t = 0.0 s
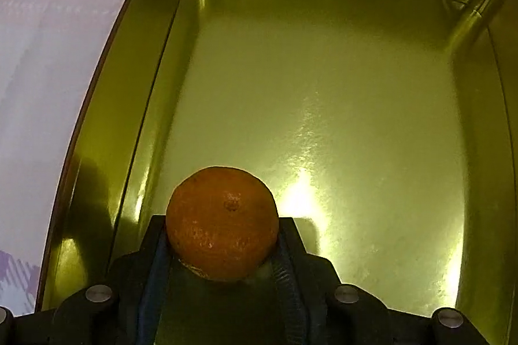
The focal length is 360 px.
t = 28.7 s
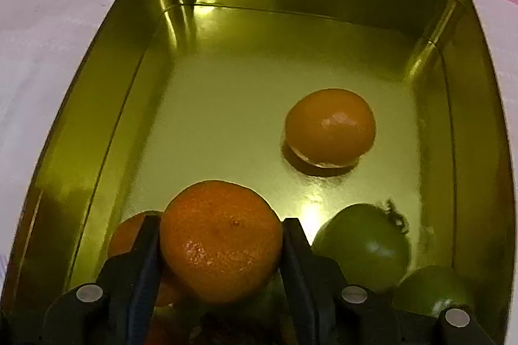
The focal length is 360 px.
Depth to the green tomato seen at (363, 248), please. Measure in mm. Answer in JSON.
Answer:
{"value_mm": 113}
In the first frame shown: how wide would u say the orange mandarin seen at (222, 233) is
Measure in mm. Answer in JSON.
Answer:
{"value_mm": 34}
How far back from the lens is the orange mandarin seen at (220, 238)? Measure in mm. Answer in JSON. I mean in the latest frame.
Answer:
{"value_mm": 96}
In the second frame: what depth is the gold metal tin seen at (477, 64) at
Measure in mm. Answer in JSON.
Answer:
{"value_mm": 130}
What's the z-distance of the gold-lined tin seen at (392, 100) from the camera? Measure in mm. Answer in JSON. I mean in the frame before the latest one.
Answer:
{"value_mm": 143}
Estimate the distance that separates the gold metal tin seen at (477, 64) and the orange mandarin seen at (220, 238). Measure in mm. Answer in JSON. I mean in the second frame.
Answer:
{"value_mm": 137}
